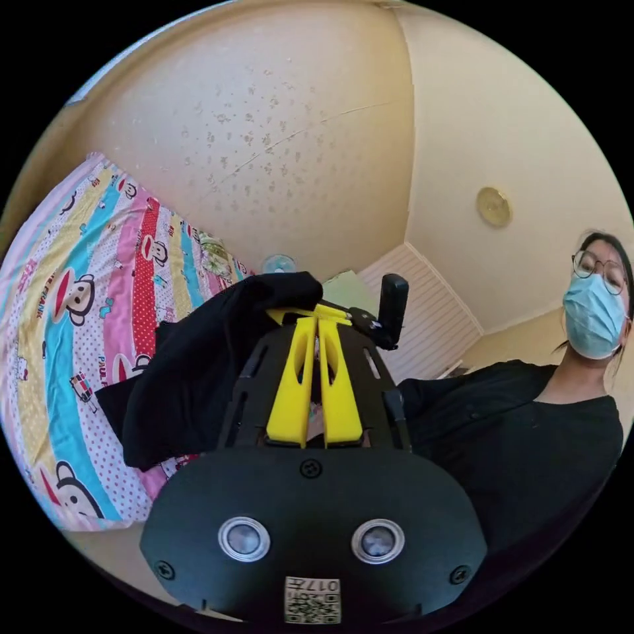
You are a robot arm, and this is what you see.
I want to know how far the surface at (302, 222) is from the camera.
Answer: I'd estimate 157.0 cm.
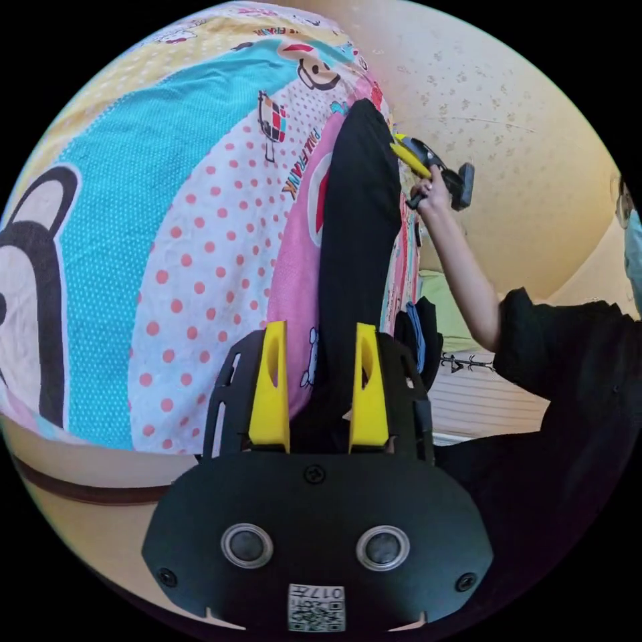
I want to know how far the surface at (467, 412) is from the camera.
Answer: I'd estimate 189.0 cm.
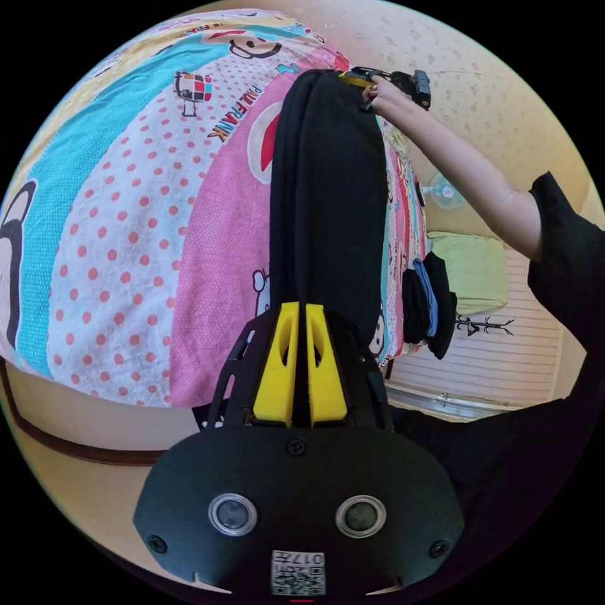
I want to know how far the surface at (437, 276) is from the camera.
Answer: I'd estimate 58.0 cm.
